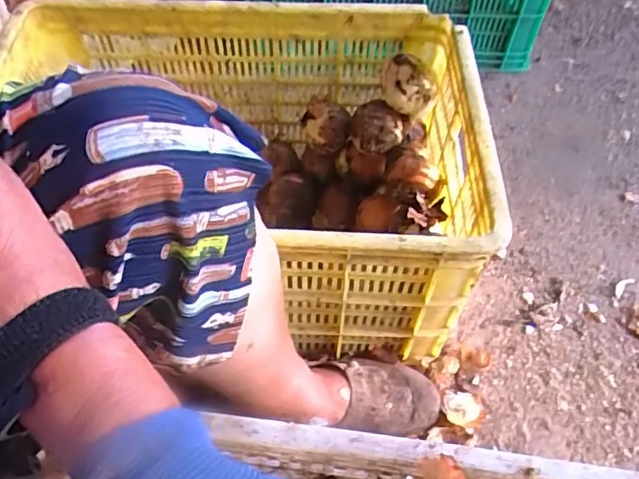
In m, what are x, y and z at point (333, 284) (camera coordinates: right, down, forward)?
(0.014, 0.045, 0.555)

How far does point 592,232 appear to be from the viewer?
2.644 feet

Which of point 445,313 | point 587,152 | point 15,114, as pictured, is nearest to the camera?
point 15,114

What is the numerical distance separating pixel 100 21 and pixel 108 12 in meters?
0.018

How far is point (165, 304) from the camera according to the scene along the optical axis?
35.9 centimetres

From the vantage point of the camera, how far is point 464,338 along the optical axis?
71.0 centimetres

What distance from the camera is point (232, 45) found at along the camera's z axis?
0.694 metres

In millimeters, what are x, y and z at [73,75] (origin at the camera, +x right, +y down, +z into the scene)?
(-131, -88, 297)

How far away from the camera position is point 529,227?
809 millimetres

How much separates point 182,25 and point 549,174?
573 mm

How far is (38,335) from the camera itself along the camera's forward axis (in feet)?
0.694

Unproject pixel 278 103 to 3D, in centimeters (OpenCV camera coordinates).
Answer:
(-5.7, -18.7, 76.9)

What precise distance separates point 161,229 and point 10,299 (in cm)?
9.5

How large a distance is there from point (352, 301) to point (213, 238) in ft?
0.834

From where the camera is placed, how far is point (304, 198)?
2.477 ft

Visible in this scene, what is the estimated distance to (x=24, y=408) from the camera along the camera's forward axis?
212mm

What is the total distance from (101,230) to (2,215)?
5.0 cm

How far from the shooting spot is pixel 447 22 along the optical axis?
640 millimetres

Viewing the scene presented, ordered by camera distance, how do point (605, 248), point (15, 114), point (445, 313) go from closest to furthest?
point (15, 114) → point (445, 313) → point (605, 248)

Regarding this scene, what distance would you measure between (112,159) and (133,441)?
139 millimetres

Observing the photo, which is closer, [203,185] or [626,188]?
[203,185]

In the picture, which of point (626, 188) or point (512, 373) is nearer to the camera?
point (512, 373)

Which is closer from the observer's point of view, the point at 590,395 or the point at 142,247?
the point at 142,247
